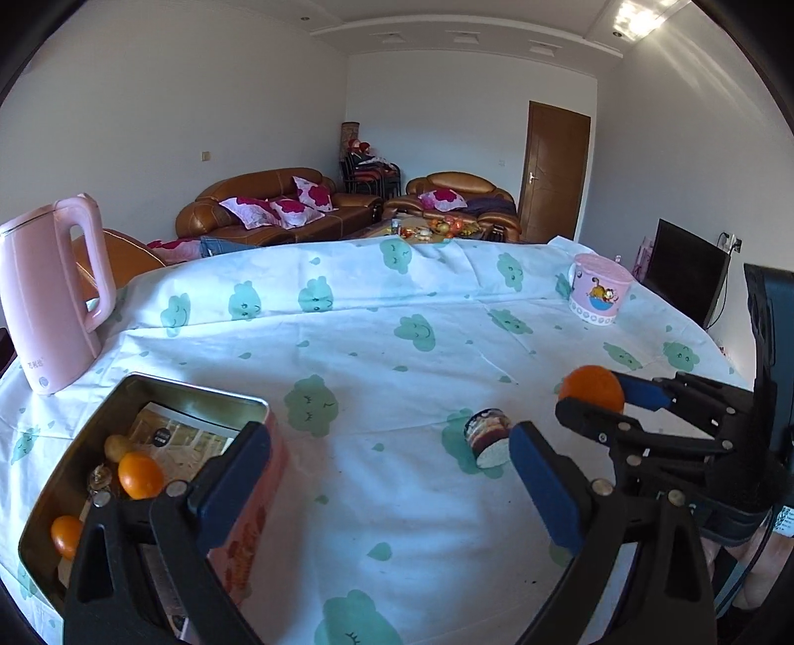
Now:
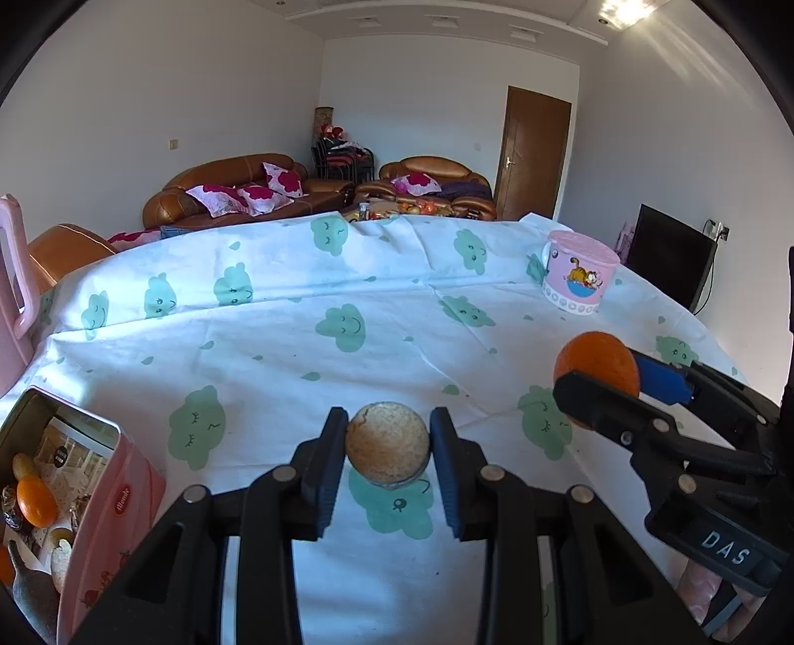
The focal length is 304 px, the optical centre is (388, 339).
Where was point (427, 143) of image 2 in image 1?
[452, 159]
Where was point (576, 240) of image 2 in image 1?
[597, 262]
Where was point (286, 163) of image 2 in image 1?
[315, 178]
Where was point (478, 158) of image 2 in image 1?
[502, 173]
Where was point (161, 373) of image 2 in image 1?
[264, 365]
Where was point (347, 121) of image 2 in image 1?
[373, 136]
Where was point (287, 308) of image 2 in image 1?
[367, 316]
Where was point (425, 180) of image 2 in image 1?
[451, 196]
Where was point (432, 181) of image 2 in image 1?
[458, 197]
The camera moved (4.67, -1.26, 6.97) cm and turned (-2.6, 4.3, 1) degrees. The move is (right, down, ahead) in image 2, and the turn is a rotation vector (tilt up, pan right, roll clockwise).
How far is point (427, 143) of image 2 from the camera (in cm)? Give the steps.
Same point in image 1: (452, 159)
Lens distortion: too large to triangulate
Estimated depth ≈ 343.4 cm
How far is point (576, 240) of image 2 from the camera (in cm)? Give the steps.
Same point in image 1: (597, 262)
Lens distortion: too large to triangulate
Estimated depth ≈ 32.9 cm
